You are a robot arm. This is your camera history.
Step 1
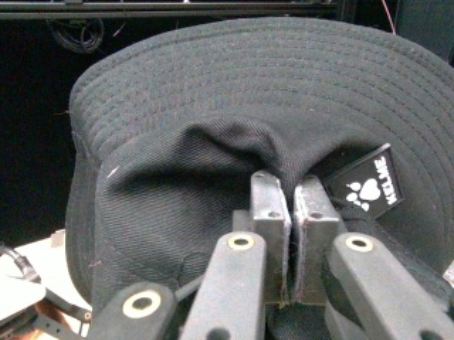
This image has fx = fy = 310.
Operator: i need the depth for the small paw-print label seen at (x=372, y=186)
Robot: about 0.108 meters
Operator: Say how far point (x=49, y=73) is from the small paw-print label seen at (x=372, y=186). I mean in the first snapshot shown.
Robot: about 1.121 meters
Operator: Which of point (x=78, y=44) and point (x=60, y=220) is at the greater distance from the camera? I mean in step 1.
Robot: point (x=60, y=220)
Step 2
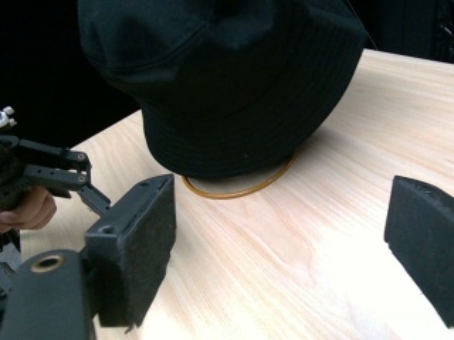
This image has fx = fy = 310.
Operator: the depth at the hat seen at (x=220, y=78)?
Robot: about 0.245 meters
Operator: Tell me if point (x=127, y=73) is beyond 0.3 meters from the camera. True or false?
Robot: false
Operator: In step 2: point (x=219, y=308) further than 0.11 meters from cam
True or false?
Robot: true
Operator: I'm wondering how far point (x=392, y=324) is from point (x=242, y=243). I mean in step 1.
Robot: about 0.035 meters
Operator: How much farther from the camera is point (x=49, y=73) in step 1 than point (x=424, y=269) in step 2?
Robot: 0.922 meters
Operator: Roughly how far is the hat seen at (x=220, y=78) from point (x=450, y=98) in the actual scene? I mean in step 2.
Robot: about 0.296 meters
